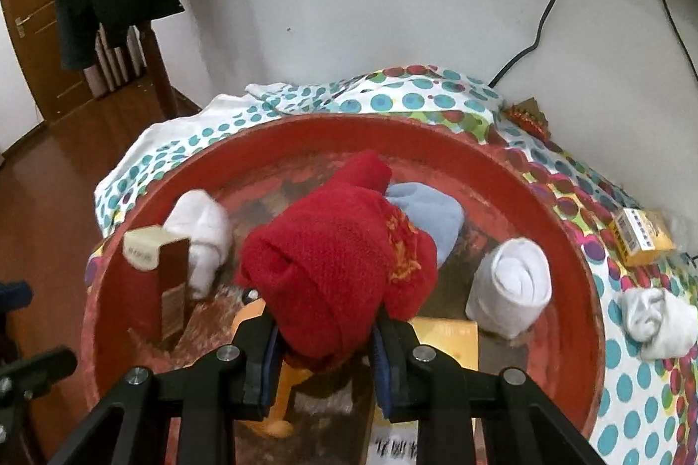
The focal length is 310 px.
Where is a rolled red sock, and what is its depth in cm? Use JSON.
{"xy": [336, 273], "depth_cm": 8.6}
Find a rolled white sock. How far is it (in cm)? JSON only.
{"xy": [511, 283], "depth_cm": 14.0}
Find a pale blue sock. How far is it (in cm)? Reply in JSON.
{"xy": [426, 213], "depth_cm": 18.0}
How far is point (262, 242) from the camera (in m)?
0.090
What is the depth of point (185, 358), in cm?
15.8
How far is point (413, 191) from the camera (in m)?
0.194
